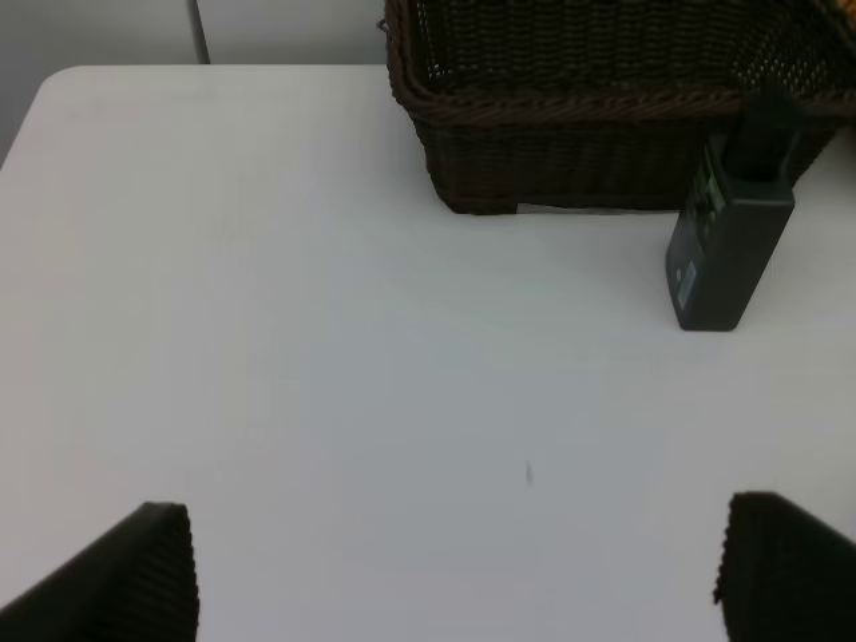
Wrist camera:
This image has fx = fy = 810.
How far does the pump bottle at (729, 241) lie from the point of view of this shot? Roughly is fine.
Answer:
Maybe 42 cm.
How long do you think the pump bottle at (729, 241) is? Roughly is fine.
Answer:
Probably 14 cm.
